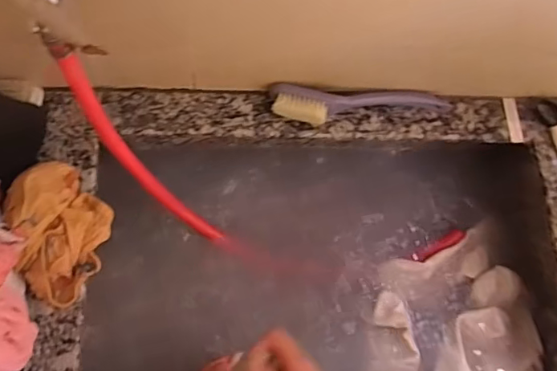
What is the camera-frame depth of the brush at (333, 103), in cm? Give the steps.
Edge pixels: (271, 97), (450, 109)
True size across the view ≈ 22.0 cm
Size in pixels = √((450 - 271)² + (109 - 97)²) = 179 px
Focal length ≈ 520 px
Depth = focal length · true size / size in pixels = 520 · 22.0 / 179 = 63.9 cm
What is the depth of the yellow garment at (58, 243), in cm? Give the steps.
Edge pixels: (58, 161), (58, 308)
True size across the view ≈ 15.5 cm
Size in pixels = 308 - 161 = 147 px
Depth = focal length · true size / size in pixels = 520 · 15.5 / 147 = 54.8 cm
